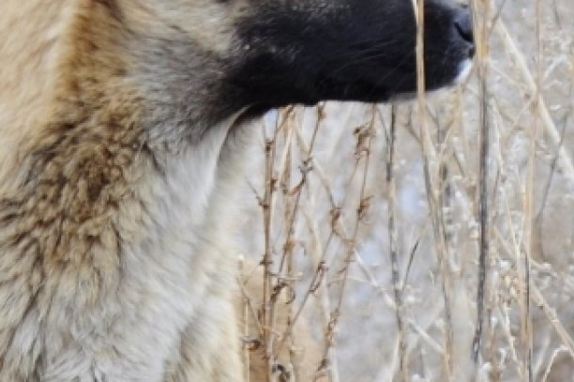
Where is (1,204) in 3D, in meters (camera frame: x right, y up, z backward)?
(-0.58, -0.03, -3.05)

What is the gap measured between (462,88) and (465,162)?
0.26 meters

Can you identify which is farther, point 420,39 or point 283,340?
point 283,340

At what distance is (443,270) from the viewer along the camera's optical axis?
127 inches

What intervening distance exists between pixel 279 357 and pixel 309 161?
47 cm

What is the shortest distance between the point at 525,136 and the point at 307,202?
3.49 feet

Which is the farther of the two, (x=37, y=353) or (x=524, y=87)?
(x=524, y=87)

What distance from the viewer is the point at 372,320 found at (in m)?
5.71

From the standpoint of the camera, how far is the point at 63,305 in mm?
3069

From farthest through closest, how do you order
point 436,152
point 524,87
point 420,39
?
point 524,87, point 436,152, point 420,39

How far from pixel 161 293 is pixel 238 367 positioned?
0.87ft

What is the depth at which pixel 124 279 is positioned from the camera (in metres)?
3.12

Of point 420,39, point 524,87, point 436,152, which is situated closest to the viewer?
point 420,39

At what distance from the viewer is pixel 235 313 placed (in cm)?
348

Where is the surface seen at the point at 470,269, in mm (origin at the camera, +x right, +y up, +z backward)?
(610, -262, -5028)

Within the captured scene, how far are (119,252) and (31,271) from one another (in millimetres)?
185

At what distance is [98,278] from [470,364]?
3.53 ft

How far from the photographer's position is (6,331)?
3.04 meters

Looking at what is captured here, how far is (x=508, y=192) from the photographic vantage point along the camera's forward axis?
4356 mm

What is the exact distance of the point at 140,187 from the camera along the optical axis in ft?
10.2

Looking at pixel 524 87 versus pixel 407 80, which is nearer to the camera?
pixel 407 80

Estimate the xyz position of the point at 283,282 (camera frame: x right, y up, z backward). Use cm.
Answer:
(-1, -21, -349)

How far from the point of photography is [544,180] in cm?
568
